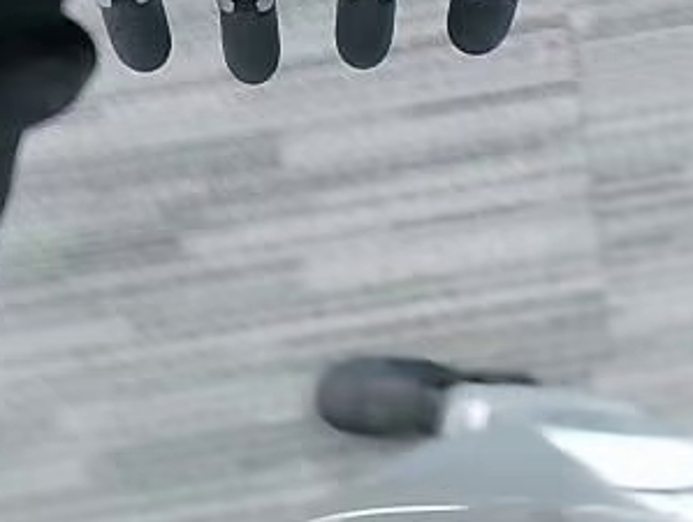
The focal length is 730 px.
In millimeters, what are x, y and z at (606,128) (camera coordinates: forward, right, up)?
(568, 187, 98)

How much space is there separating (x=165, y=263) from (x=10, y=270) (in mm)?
118

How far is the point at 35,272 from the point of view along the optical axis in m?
0.52

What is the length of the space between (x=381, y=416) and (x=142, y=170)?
259 mm

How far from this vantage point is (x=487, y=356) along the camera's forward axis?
0.58 m

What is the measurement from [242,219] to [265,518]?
0.758 feet

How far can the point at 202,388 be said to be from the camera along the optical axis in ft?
1.79

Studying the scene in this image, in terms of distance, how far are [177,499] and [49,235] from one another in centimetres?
22.5

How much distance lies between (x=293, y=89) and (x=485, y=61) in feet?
0.47

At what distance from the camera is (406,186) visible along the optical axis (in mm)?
552

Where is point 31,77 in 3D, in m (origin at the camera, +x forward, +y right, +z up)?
(0.062, -0.028, 0.017)

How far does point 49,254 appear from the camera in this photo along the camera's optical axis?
519 mm

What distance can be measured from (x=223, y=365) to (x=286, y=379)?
4.9cm

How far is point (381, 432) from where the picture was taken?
572 millimetres

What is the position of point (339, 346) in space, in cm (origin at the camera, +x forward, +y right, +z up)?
(55.7, -0.6, -6.4)

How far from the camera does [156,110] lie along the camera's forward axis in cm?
52.1

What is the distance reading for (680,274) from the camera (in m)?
0.59

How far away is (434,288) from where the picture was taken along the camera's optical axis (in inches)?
22.23
